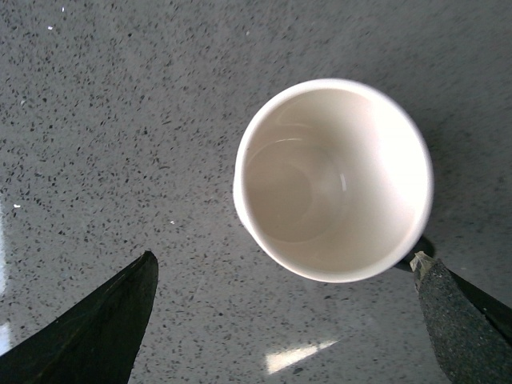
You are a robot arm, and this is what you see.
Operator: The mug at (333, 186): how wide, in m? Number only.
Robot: 0.094
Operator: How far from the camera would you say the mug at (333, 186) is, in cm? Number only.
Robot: 23.1
